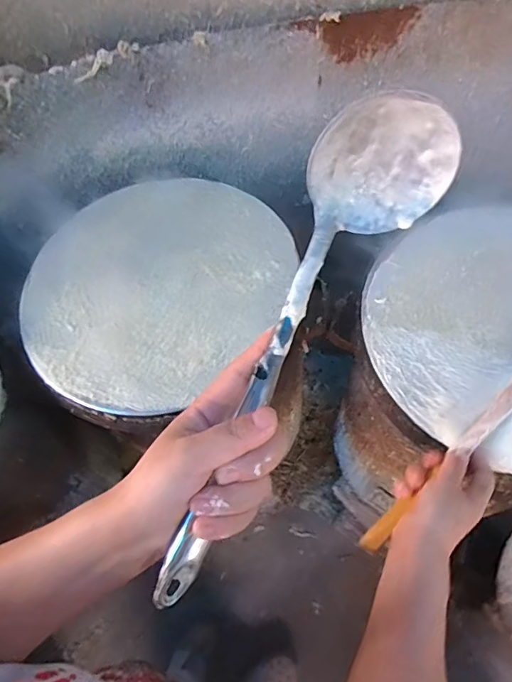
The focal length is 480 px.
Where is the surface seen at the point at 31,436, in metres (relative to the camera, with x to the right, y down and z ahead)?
(-0.289, 0.123, 0.615)

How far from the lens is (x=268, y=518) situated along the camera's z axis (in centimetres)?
134.8

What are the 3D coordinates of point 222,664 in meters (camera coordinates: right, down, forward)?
(-0.085, 0.812, 1.199)

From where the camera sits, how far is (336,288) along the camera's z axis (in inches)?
29.49

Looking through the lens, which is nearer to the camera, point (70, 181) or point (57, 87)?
point (57, 87)

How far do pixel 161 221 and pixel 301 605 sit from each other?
105.4cm

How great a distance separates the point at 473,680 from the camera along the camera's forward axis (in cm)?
115.2

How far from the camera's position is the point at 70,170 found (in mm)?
786

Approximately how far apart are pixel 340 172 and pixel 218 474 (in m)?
0.208

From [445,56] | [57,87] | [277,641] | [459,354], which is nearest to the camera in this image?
[459,354]

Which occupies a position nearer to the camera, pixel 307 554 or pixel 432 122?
pixel 432 122

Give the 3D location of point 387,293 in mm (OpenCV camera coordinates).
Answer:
(172, -62, 625)

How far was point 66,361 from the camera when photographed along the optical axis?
1.970 feet

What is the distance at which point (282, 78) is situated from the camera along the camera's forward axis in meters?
0.754

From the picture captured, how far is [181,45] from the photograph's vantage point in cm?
67.8

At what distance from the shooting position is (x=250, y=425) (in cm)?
27.3

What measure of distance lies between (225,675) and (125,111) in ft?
4.183

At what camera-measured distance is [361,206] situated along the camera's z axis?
33.2 cm

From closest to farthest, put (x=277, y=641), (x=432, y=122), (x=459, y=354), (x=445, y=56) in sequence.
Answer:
(x=432, y=122), (x=459, y=354), (x=445, y=56), (x=277, y=641)

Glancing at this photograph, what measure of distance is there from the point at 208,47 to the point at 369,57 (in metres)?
0.252

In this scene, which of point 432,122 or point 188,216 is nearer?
point 432,122

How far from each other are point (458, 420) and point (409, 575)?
0.632ft

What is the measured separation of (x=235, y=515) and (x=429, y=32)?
77.4 cm
